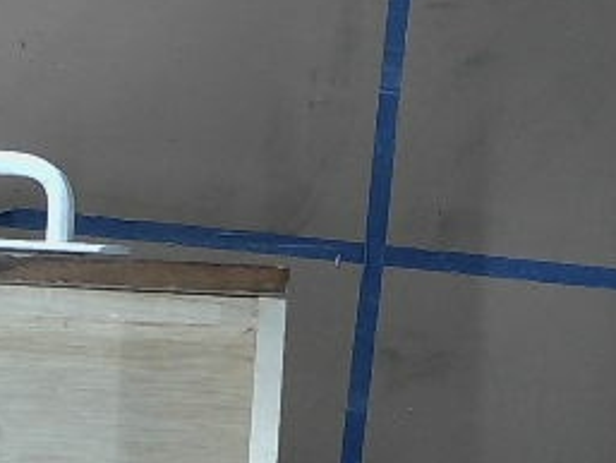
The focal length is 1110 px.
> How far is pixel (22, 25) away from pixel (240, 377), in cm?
21.8 cm
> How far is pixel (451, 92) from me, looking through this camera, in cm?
52.2 cm
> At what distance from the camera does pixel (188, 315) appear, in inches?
14.2 in
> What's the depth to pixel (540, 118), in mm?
523 mm
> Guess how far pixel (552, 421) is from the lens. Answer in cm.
52.8 cm
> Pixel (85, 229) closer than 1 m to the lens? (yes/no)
yes
